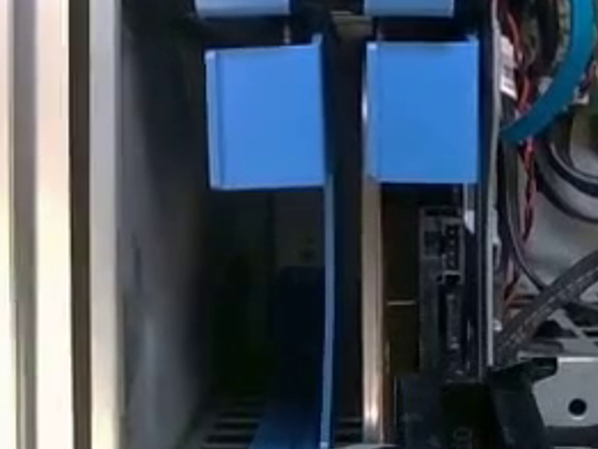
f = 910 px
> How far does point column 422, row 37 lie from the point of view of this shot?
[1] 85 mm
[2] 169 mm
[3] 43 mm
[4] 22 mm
[2]
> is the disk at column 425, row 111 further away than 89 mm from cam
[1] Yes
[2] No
[1]
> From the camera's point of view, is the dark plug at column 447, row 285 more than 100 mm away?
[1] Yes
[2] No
[1]
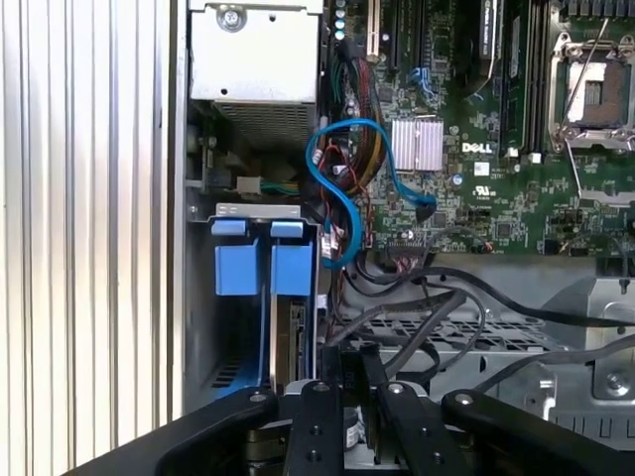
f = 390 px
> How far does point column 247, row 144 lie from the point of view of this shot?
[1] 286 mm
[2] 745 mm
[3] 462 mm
[1]
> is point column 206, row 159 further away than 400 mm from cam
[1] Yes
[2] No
[2]
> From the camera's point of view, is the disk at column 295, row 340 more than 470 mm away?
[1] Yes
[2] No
[2]
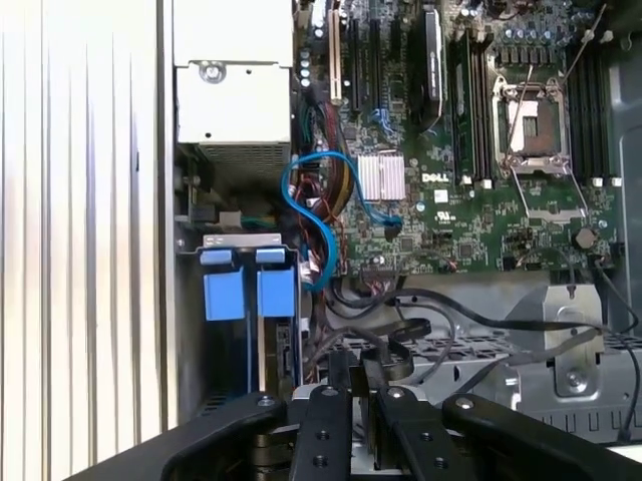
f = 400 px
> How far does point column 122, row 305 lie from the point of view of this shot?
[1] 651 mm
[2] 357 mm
[2]
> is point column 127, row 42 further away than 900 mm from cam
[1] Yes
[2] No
[2]
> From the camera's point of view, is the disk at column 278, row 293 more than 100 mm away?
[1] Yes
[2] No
[1]
